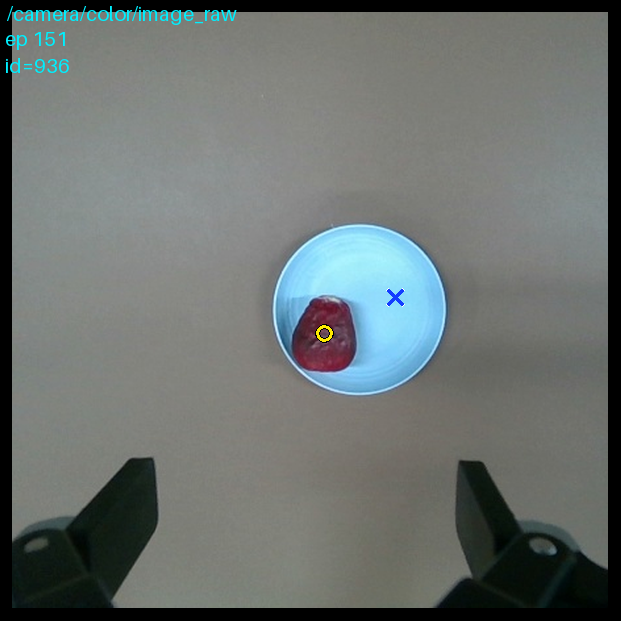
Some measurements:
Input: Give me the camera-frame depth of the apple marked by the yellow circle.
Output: 54.3 cm, roughly.
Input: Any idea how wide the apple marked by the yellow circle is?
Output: Somewhere near 6.7 cm.
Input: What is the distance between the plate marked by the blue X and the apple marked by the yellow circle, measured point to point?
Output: approx 10.8 cm
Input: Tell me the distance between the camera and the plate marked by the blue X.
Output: 60.3 cm or so.
